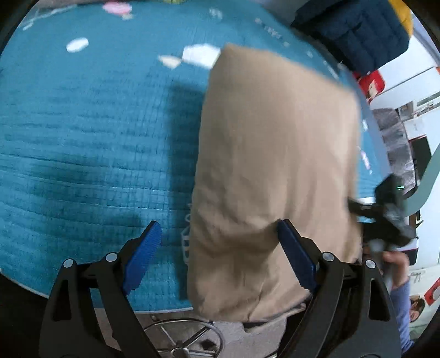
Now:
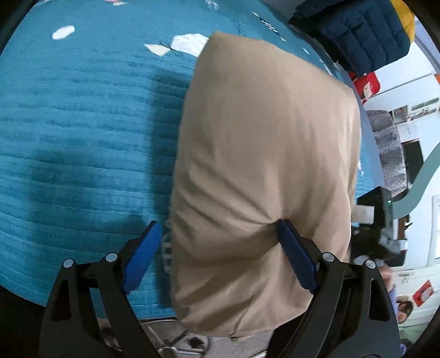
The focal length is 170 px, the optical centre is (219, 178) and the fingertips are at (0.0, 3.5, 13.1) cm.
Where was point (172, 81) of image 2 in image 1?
[187, 90]
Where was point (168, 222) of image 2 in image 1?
[188, 217]
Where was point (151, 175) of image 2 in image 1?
[173, 175]
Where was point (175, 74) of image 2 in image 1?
[188, 83]
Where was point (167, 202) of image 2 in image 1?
[187, 199]
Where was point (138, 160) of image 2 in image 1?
[160, 162]
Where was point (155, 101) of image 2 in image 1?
[173, 109]
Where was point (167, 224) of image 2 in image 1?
[187, 218]
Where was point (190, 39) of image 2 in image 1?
[199, 50]
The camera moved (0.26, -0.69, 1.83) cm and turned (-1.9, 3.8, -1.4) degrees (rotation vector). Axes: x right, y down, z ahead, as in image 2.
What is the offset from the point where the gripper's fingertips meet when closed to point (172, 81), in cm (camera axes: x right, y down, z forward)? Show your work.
Same point in image 1: (187, 90)
Lens distortion: too large to triangulate
Depth: about 16.9 cm
Right of the camera: about -5.5 cm
Down from the camera: about -11.3 cm
From the fingertips = (right, down, depth) - fingertips = (-5.5, -11.3, 16.9) - (0.0, 3.5, 13.1) = (-5.5, -14.8, 3.8) cm
If I closed now, would that point be between the fingertips? no
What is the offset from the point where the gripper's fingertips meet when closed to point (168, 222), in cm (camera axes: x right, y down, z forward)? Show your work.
Same point in image 1: (188, 217)
Lens distortion: too large to triangulate
Depth: about 14.1 cm
Right of the camera: about -4.6 cm
Down from the camera: about 3.9 cm
From the fingertips = (right, down, depth) - fingertips = (-4.6, 3.9, 14.1) - (0.0, 3.5, 13.1) = (-4.6, 0.4, 1.0) cm
If I closed now, would that point be between the fingertips? maybe
